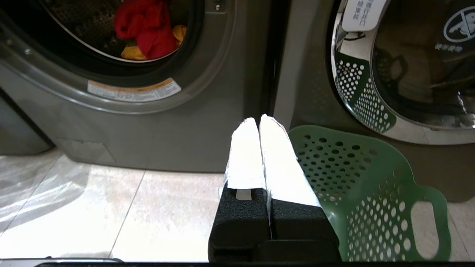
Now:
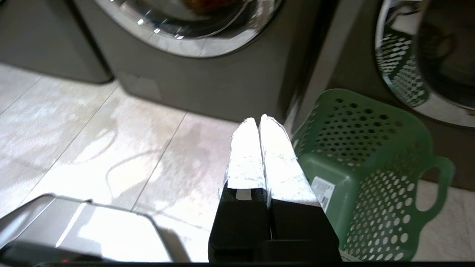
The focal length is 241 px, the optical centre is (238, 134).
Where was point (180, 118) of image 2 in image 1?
[139, 179]
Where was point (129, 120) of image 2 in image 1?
[77, 192]
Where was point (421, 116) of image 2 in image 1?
[389, 140]
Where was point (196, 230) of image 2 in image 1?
out of view
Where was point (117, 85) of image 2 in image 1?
[60, 154]
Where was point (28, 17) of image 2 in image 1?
out of view
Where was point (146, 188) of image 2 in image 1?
out of view
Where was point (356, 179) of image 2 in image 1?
[341, 214]
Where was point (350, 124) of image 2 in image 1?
[323, 158]
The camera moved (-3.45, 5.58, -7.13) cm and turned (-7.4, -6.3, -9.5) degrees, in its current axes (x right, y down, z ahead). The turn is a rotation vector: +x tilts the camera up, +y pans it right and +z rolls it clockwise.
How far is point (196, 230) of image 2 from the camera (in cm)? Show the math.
Match in image 1: out of view, so can't triangulate
Estimated depth ≈ 70.9 cm
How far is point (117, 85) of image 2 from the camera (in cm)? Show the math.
Match in image 1: (60, 154)
Lens distortion: small
Corrected for the turn = (60, 154) rotated by (7.4, 6.3, 9.5) degrees = (99, 97)
Disparity in x = 99 - 117 = -18 px
Pixels from centre = 99 - 238 = -139 px
Depth = (focal length × move right - pixels from centre × move ahead) / disparity = (241 × (-3.45) - (-139) × (-7.13)) / (-18) = (-831.45 - 991.07) / (-18) = -1822.52 / (-18) = 101.3 cm
